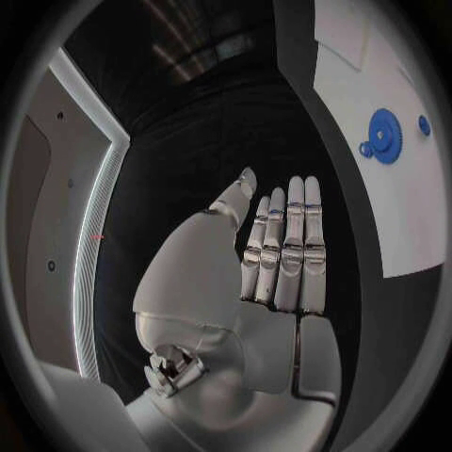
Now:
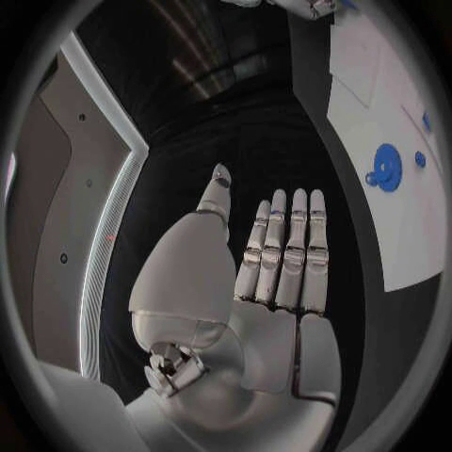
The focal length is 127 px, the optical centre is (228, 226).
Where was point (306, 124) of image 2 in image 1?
[294, 104]
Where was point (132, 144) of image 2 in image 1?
[112, 136]
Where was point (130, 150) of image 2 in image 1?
[110, 142]
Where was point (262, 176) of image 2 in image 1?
[248, 158]
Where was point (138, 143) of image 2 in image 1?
[118, 134]
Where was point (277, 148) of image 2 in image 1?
[263, 128]
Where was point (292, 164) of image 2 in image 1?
[279, 144]
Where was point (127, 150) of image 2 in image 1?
[107, 142]
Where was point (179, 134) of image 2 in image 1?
[161, 120]
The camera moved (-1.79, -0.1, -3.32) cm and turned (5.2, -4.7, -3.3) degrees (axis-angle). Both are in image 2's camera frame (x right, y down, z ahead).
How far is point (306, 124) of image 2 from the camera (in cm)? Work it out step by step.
Match in image 1: (294, 104)
Lens distortion: too large to triangulate
Depth by eye ≈ 69.9 cm
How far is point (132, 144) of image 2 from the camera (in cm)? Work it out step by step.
Match in image 1: (112, 136)
Lens distortion: too large to triangulate
Depth by eye ≈ 124.4 cm
